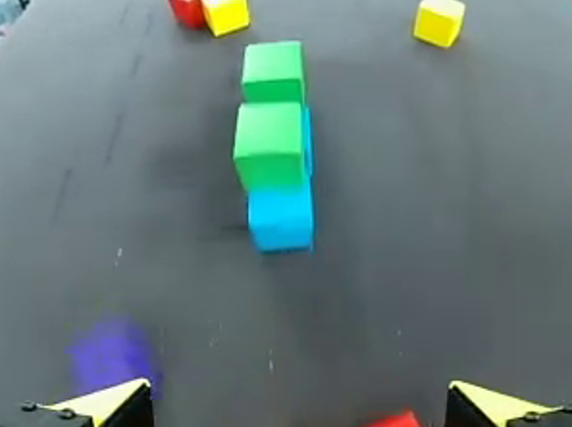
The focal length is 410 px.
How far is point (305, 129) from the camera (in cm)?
21.0
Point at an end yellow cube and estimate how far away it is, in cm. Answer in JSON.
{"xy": [226, 4], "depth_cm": 28.0}
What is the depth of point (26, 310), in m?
0.208
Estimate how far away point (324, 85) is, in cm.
26.8
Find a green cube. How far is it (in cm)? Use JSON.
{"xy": [268, 152], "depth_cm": 17.1}
